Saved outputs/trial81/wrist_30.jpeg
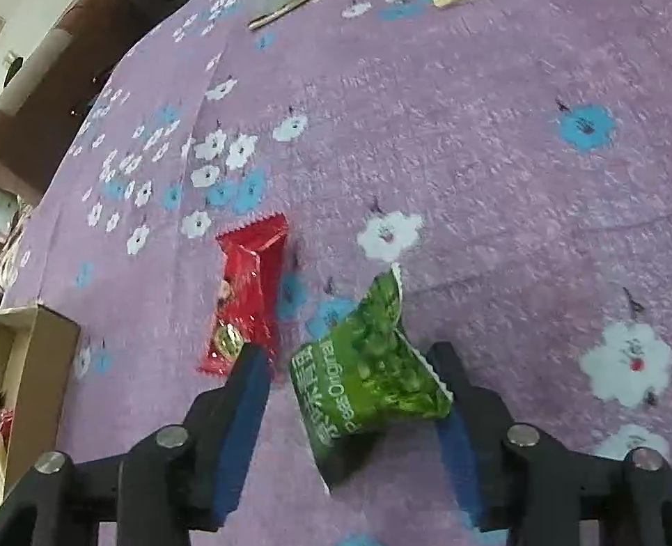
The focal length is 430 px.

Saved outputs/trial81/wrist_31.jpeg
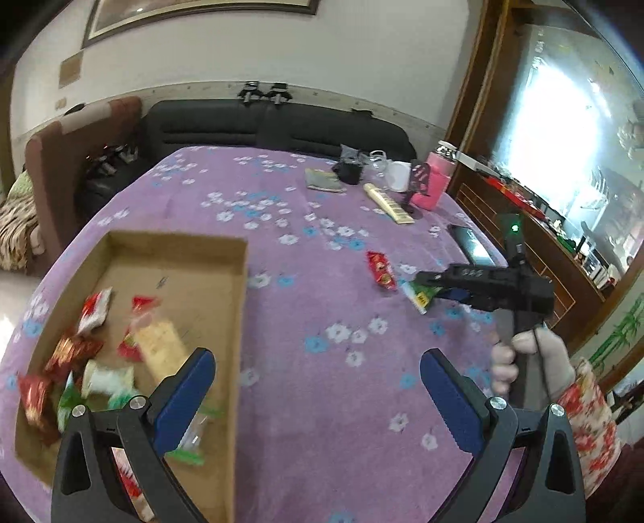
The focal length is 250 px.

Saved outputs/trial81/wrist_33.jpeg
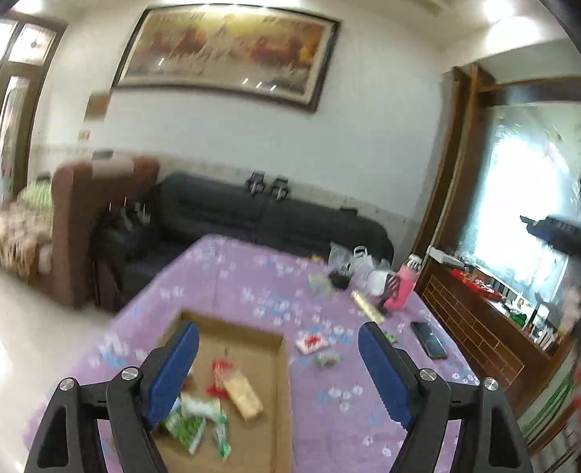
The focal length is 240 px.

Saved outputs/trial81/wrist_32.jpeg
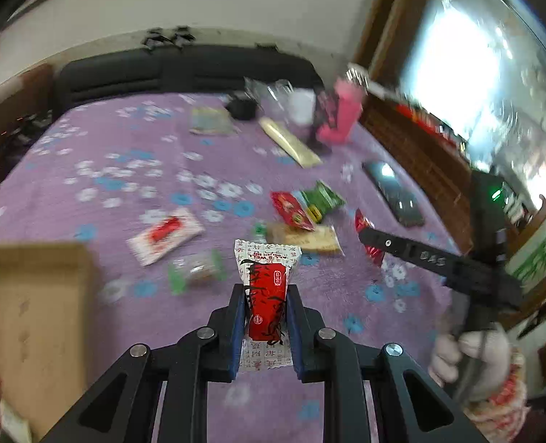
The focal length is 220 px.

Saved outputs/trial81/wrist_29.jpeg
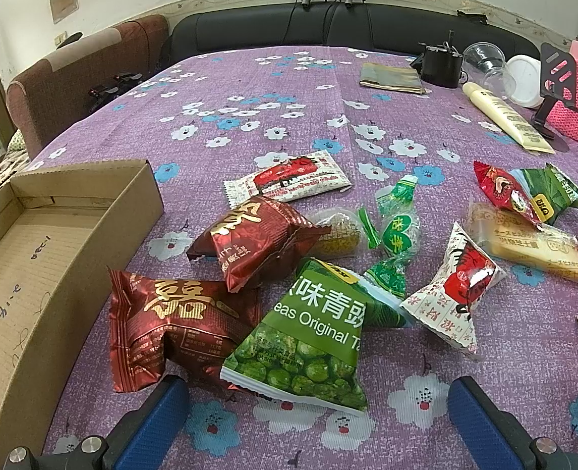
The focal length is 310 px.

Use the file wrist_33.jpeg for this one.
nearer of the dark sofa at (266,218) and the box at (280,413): the box
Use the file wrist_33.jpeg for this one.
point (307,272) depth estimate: 84 cm
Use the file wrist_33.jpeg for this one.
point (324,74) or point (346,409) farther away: point (324,74)
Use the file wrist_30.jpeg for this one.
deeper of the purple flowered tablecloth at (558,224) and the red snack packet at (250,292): the red snack packet
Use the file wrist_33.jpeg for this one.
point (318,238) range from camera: 173 cm
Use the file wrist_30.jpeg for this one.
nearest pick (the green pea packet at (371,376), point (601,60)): the green pea packet at (371,376)
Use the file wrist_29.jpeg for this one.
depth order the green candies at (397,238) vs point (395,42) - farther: point (395,42)
